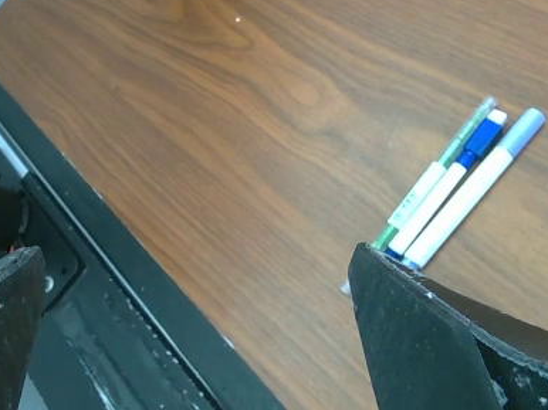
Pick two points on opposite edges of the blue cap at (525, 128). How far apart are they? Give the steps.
True span ≈ 3.0 cm
Edges: (507, 150), (540, 111)
Apparent span = sqrt((540 - 507)^2 + (150 - 111)^2) = 51 px
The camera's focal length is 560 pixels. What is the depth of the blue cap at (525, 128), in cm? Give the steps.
Distance = focal length * true span / apparent span = 560 * 3.0 / 51 = 32.9 cm
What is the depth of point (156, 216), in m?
0.456
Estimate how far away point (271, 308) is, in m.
0.385
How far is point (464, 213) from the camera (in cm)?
33.6
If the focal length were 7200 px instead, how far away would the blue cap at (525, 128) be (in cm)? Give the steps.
Distance = focal length * true span / apparent span = 7200 * 3.0 / 51 = 423.5 cm
